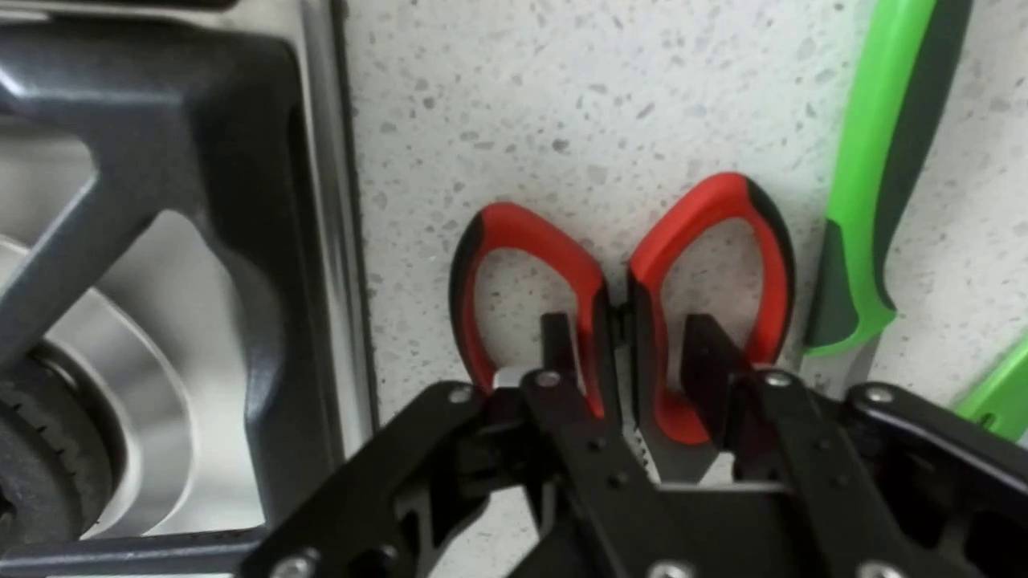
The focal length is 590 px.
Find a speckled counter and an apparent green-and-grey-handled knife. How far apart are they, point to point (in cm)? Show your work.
Speckled counter: pixel (514, 95), depth ~ 14.3 cm
Apparent green-and-grey-handled knife: pixel (862, 201), depth ~ 14.3 cm
Gap across the image ~ 8.8 cm
Depth gap = 14.3 - 14.3 = 0.0 cm
Total distance = sqrt(gap across the image**2 + depth gap**2) = sqrt(8.8**2 + 0.0**2) = 8.8 cm
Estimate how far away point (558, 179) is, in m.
0.15
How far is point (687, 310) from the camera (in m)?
0.17
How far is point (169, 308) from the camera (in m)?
0.20
